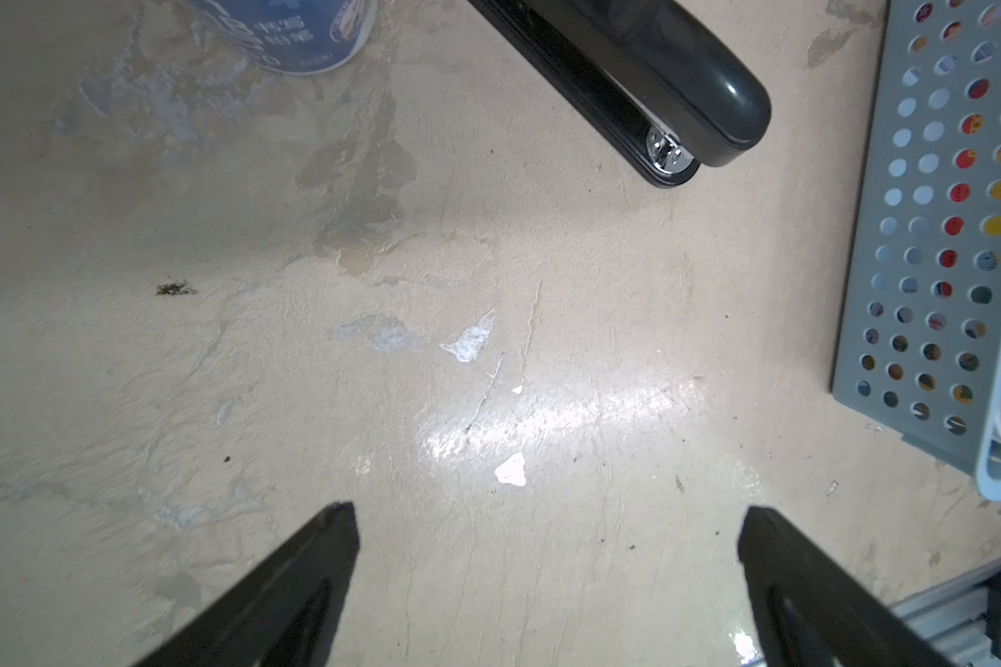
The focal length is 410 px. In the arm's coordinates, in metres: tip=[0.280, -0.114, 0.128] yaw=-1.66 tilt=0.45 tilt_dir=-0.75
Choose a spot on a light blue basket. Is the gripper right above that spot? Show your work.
Light blue basket: at (984, 5)
Going straight down, the gripper lands at: (489, 377)
Offset right in the image ≈ 0.223 m
Offset up in the image ≈ 0.163 m
Image right, in the arm's axes = (cos(yaw), sin(yaw)) = (cos(-1.66), sin(-1.66)) = (-0.089, -0.996)
Image up, in the arm's axes = (-sin(yaw), cos(yaw)) = (0.996, -0.089)
Move = offset right * image right + offset up * image up = 0.223 * (-0.089, -0.996) + 0.163 * (0.996, -0.089) = (0.143, -0.237) m
Goal = tip + move = (0.280, -0.114) + (0.143, -0.237) = (0.423, -0.351) m
Distance to move = sqrt(0.143^2 + (-0.237)^2) = 0.277 m
Lined up (within 0.02 m)? 0.277 >= 0.02, so no
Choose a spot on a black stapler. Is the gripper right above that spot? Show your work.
Black stapler: at (667, 94)
Going straight down, the gripper lands at: (489, 377)
Offset right in the image ≈ 0.061 m
Offset up in the image ≈ 0.113 m
Image right, in the arm's axes = (cos(yaw), sin(yaw)) = (cos(-1.66), sin(-1.66)) = (-0.089, -0.996)
Image up, in the arm's axes = (-sin(yaw), cos(yaw)) = (0.996, -0.089)
Move = offset right * image right + offset up * image up = 0.061 * (-0.089, -0.996) + 0.113 * (0.996, -0.089) = (0.107, -0.071) m
Goal = tip + move = (0.280, -0.114) + (0.107, -0.071) = (0.387, -0.185) m
Distance to move = sqrt(0.107^2 + (-0.071)^2) = 0.128 m
Lined up (within 0.02 m)? 0.128 >= 0.02, so no
